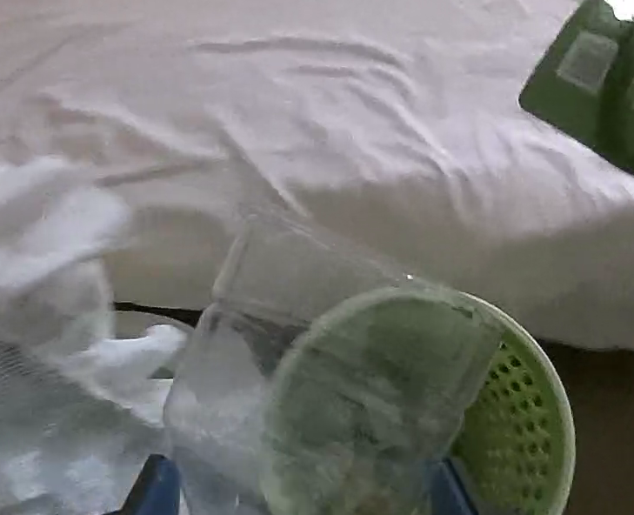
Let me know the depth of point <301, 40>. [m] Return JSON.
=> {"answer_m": 0.596}
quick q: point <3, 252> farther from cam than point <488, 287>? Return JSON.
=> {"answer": false}
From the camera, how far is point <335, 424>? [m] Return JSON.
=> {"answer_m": 0.124}
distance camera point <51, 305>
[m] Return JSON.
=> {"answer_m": 0.234}
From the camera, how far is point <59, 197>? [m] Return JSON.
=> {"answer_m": 0.233}
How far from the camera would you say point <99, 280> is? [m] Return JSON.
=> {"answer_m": 0.293}
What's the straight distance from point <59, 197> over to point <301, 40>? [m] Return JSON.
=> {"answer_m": 0.439}
